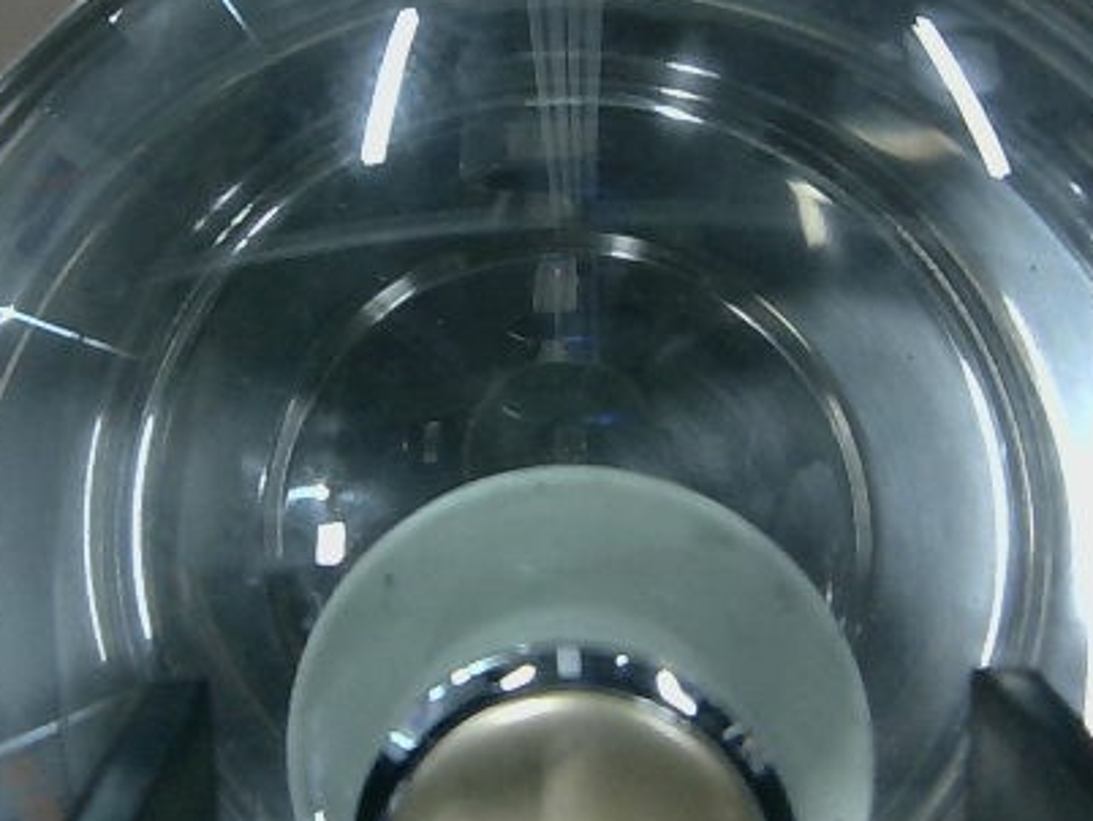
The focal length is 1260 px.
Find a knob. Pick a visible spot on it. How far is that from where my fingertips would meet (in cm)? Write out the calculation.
Where the fingertips would meet: at (579, 702), depth ≈ 16.0 cm
Knob: at (564, 806), depth ≈ 12.7 cm
Ahead = object depth - fingertip depth = 12.7 - 16.0 = -3.3 cm
Right of the fingertips ≈ -0.4 cm
Down from the fingertips ≈ -0.1 cm
Distance = sqrt(ahead^2 + right^2 + down^2) = sqrt((-3.3)^2 + (-0.4)^2 + (-0.1)^2) = 3.3 cm
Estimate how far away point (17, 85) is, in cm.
19.8
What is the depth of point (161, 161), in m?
0.223
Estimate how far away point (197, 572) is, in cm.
26.8
